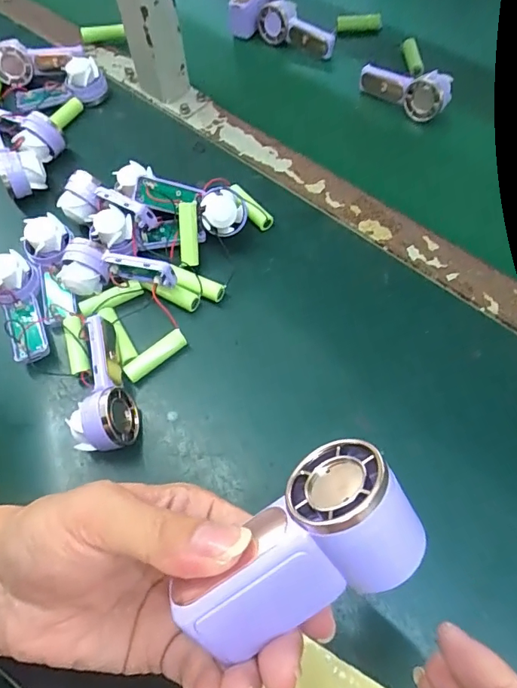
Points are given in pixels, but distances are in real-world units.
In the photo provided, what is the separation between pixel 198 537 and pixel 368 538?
0.198ft

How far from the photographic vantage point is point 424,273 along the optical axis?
38.6cm

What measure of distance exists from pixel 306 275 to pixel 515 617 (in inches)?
10.56

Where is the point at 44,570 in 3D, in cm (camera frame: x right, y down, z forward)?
(-8.3, 8.7, 18.3)

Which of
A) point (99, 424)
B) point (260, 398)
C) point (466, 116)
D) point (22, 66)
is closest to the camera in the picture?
point (99, 424)

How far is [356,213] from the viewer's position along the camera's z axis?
0.416 metres

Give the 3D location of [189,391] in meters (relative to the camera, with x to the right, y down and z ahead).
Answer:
(-0.051, 0.035, 0.348)

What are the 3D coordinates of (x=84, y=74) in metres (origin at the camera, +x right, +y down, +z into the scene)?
(-0.175, -0.272, 0.479)

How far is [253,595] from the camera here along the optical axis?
0.165 meters

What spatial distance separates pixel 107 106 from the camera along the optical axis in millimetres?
506

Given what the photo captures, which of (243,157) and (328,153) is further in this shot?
(328,153)

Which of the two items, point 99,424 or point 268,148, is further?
point 268,148

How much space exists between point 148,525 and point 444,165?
0.458m

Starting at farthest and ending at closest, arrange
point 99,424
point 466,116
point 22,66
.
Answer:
point 22,66, point 466,116, point 99,424

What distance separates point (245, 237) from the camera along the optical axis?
413 mm

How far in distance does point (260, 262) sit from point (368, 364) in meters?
0.125

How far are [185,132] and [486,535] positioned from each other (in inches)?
17.22

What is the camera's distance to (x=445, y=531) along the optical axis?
28.9 cm

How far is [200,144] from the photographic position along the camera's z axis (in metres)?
0.472

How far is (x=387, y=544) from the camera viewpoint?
16.4 cm

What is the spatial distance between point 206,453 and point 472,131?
1.284 feet

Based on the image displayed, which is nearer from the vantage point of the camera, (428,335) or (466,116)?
(428,335)

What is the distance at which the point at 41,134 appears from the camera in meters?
0.452
